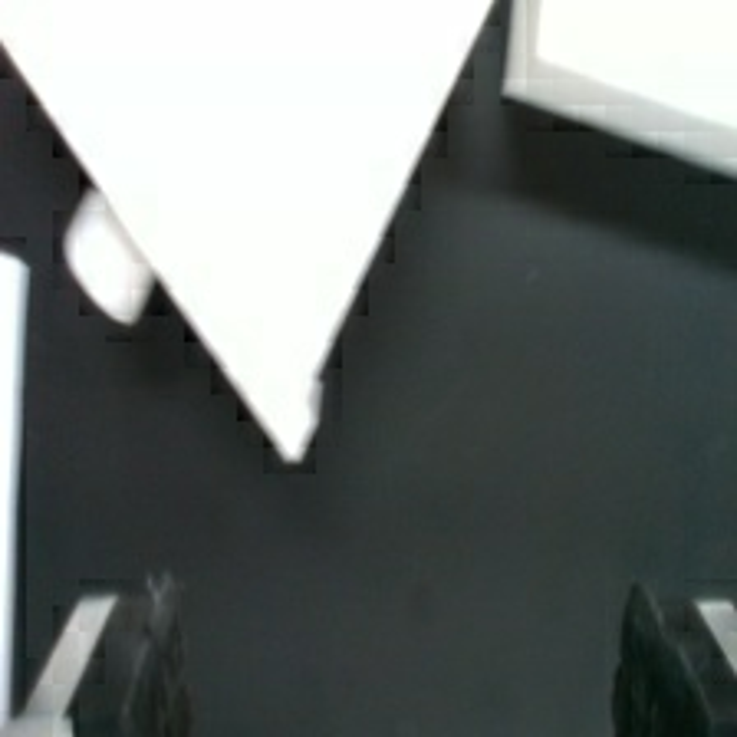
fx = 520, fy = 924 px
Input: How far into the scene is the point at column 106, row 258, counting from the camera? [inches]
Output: about 5.3 inches
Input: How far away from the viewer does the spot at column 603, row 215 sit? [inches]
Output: about 6.8 inches
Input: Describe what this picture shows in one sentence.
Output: A blurry close view from a gripper shows a bright white pointed shape, a small rounded white object beside it and other white pieces at the edges, all against a dark surface, with the gripper's fingers at the bottom corners.
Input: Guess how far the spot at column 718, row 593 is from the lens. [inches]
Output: about 7.1 inches
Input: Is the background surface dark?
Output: Yes, the background surface is dark.
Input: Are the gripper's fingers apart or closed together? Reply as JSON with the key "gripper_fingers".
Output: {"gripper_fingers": "apart"}
